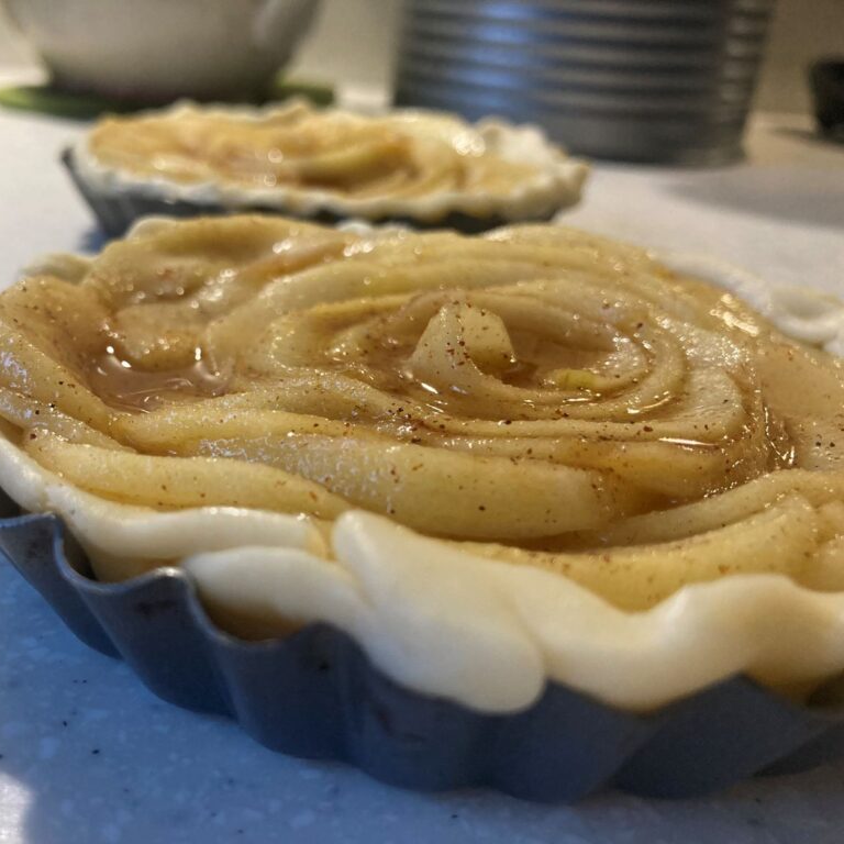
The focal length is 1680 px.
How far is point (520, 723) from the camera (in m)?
0.228
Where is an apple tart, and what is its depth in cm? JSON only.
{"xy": [322, 165], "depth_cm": 40.9}
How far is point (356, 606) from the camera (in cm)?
22.5
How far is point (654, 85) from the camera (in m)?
0.504
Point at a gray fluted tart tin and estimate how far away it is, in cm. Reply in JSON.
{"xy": [146, 204], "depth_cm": 37.3}
